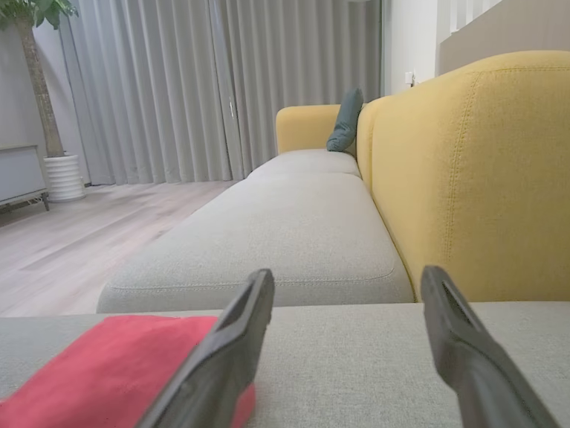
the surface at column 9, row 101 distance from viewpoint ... 11 ft.
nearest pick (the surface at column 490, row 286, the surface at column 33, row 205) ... The surface at column 490, row 286.
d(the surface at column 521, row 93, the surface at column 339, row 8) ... 12 ft.
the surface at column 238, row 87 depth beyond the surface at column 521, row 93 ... 11 ft.
